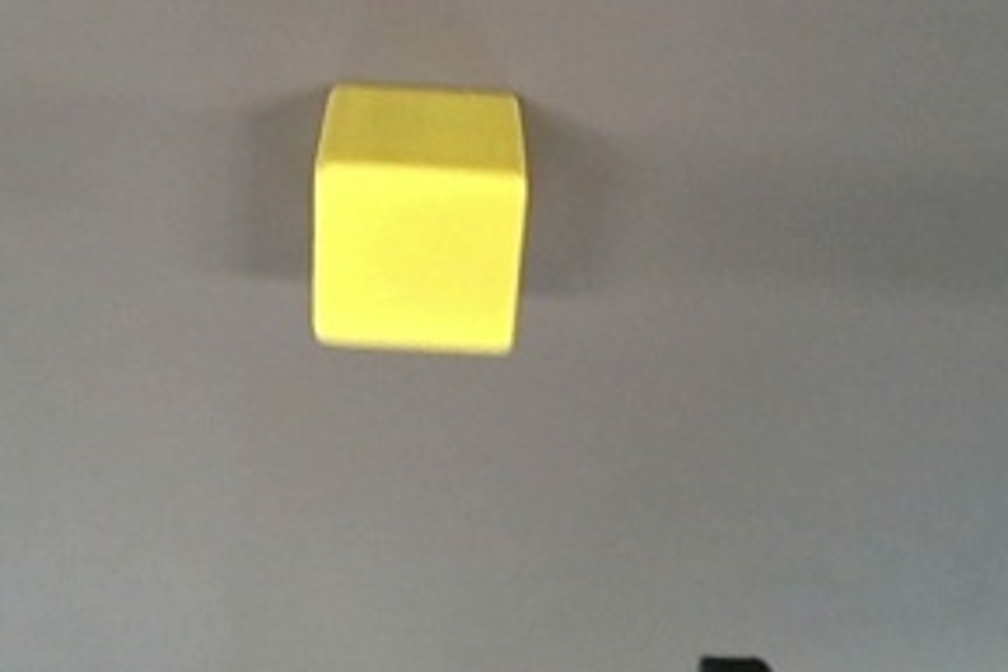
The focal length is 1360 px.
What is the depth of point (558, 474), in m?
0.409
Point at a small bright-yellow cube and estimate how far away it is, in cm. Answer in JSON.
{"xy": [414, 222], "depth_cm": 31.2}
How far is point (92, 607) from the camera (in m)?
0.443
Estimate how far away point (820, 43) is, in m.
0.342
